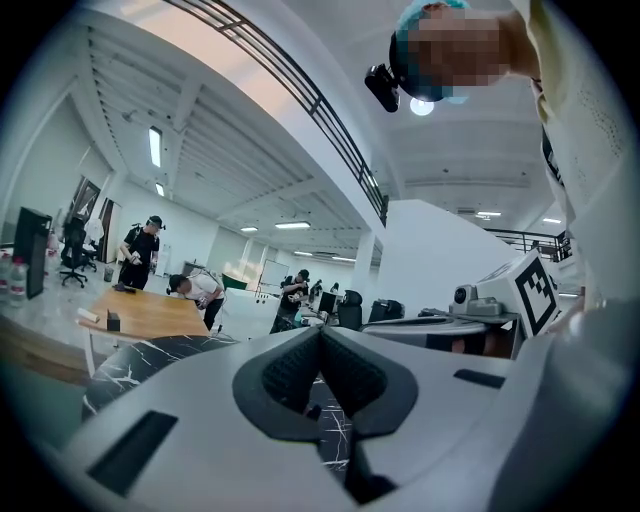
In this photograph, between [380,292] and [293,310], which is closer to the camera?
[293,310]

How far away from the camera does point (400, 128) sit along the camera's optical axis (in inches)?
127.92

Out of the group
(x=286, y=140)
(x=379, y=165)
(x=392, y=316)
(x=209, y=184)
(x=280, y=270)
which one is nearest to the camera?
(x=286, y=140)

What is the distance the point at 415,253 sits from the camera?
3.208 meters

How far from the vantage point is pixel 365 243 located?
3022mm

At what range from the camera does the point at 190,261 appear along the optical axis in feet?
15.333

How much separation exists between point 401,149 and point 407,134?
591 mm

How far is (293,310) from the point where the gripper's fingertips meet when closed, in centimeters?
249.6

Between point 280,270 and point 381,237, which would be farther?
point 280,270

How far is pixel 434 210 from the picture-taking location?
316.7cm

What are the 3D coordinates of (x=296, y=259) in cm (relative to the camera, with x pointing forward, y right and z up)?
(684.9, -100.9, -25.9)

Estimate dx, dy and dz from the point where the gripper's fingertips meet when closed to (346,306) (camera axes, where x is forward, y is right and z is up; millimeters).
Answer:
(1389, 280, -492)

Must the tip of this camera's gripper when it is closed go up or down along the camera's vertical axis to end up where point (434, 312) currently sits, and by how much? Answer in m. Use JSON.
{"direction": "down", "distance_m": 0.938}

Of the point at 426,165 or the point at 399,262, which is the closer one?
the point at 399,262

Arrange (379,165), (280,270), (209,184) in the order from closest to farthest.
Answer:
(209,184), (379,165), (280,270)

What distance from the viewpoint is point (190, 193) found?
349.7 centimetres

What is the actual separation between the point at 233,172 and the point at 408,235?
406.0 centimetres

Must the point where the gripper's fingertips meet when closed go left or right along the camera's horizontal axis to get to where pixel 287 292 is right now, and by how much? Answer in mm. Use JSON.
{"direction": "left", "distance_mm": 558}

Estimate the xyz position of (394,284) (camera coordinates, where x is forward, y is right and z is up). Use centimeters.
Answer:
(328.6, 177.6, -71.9)

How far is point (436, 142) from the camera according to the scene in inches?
126.01

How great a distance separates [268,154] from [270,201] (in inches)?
45.66

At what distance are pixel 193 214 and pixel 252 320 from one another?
14.653ft

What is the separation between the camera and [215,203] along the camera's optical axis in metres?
3.997

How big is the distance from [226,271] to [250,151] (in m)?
5.345

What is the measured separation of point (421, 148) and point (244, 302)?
684.8cm

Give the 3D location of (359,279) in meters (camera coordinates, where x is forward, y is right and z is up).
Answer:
(2.871, 0.799, -0.502)

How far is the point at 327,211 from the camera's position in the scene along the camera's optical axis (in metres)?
3.170
